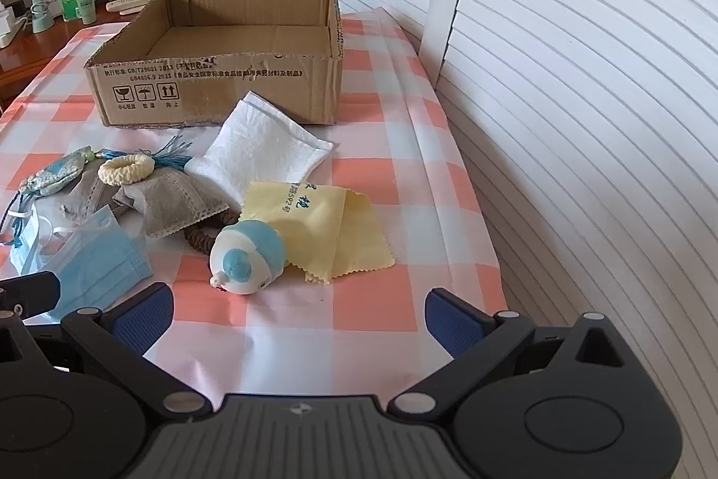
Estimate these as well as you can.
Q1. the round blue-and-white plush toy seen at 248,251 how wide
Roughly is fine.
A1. 5 centimetres

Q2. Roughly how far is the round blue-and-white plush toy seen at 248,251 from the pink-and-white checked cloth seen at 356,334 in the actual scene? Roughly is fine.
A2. 9 centimetres

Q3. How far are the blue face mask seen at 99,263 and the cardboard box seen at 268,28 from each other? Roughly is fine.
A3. 42 centimetres

